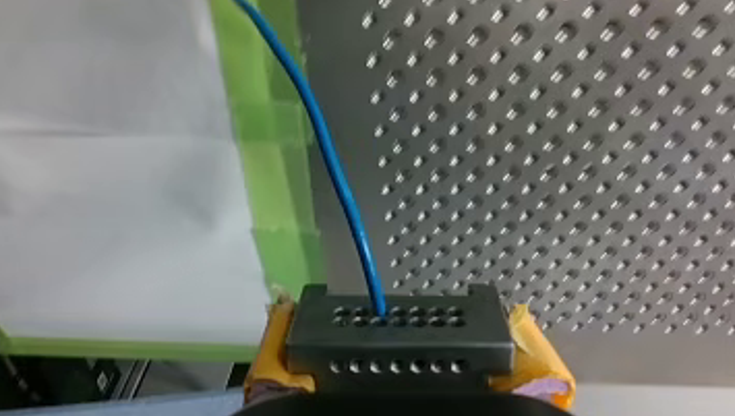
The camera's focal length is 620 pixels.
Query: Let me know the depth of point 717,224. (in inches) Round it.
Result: Estimated at 14 inches.
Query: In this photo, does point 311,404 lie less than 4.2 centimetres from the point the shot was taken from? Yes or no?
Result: no
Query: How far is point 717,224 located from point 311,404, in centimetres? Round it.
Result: I'd say 34 centimetres.
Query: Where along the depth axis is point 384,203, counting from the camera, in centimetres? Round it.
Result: Roughly 37 centimetres from the viewpoint.
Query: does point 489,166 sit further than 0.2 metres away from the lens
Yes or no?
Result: yes
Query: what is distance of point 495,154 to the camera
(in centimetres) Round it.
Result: 34 centimetres, roughly.
